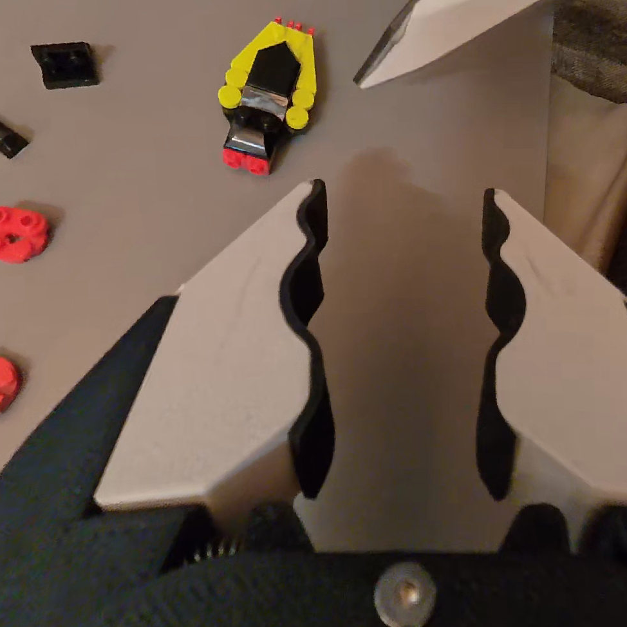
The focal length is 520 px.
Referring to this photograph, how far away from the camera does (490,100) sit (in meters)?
0.20

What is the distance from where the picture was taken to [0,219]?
178mm

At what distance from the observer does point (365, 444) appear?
6.92 inches

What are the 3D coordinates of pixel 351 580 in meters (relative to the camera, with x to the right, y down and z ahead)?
(0.005, 0.026, 0.055)

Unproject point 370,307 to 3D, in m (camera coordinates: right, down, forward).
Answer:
(0.022, -0.003, 0.185)

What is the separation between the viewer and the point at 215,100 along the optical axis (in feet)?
0.64

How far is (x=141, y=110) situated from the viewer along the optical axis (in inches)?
7.61

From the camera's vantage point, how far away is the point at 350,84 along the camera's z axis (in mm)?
201

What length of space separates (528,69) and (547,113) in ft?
0.08

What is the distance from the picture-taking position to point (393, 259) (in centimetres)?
18.8

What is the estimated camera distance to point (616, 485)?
0.06 meters

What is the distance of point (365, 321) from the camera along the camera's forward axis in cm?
18.3

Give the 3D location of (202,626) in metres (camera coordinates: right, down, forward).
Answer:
(-0.009, 0.028, 0.055)

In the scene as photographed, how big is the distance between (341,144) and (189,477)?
153mm
